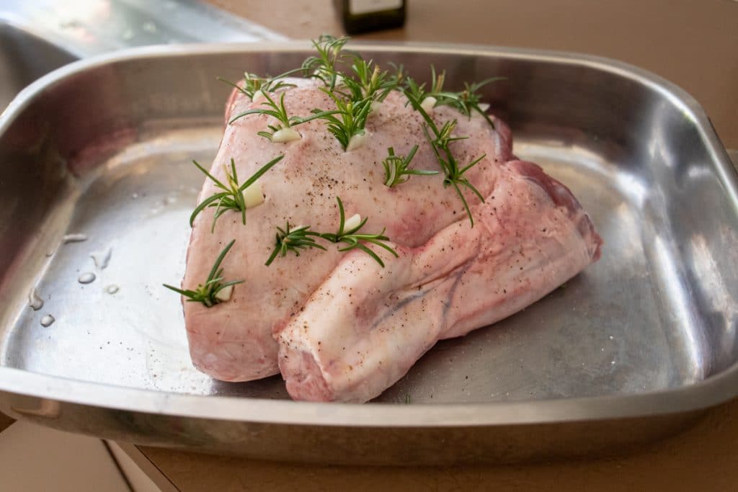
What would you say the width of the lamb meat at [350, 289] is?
Roughly 0.220 metres.

